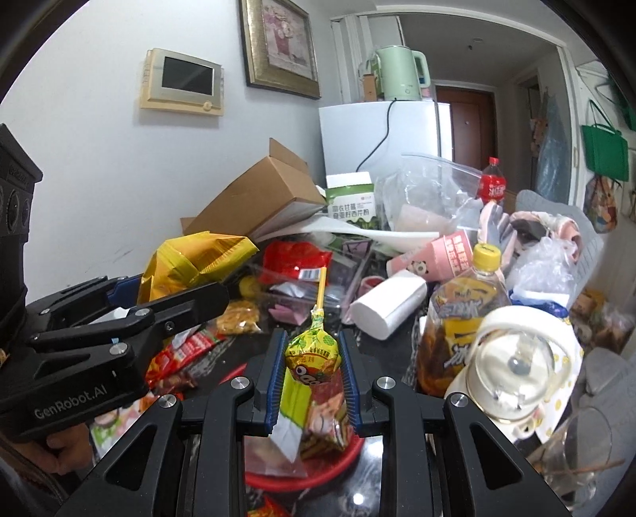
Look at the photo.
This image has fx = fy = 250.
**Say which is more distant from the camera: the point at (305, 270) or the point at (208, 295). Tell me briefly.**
The point at (305, 270) sits farther back.

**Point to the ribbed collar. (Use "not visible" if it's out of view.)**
not visible

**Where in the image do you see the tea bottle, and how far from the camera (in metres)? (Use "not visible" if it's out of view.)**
(461, 310), 0.20m

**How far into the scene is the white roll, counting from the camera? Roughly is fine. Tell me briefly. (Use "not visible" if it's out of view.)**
Close to 0.36m.

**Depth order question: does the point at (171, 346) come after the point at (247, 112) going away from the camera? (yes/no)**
no

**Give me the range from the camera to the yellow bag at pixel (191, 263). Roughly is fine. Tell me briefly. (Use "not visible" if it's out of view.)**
Its depth is about 0.11m.

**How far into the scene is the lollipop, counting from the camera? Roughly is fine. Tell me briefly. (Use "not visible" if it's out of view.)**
Looks like 0.10m.

